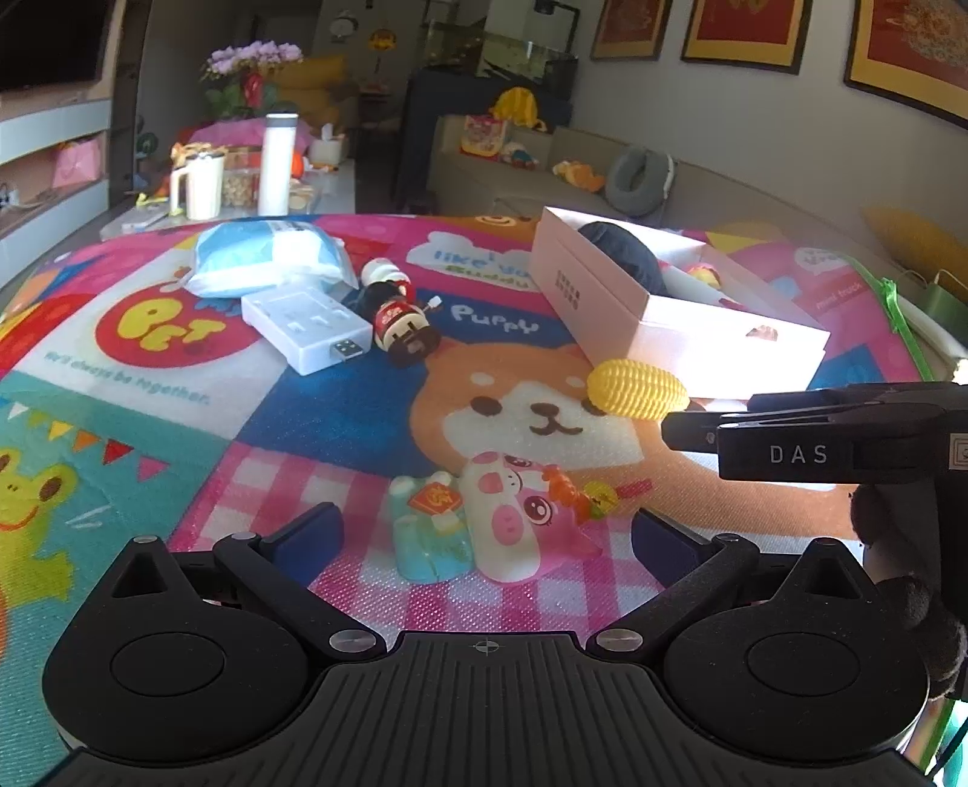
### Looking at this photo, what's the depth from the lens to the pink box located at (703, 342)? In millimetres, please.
264 millimetres

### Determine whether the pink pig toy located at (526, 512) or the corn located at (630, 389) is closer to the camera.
the pink pig toy

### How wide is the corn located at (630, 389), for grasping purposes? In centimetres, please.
3.2 centimetres

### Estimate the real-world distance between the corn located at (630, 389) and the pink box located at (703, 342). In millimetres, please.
69 millimetres

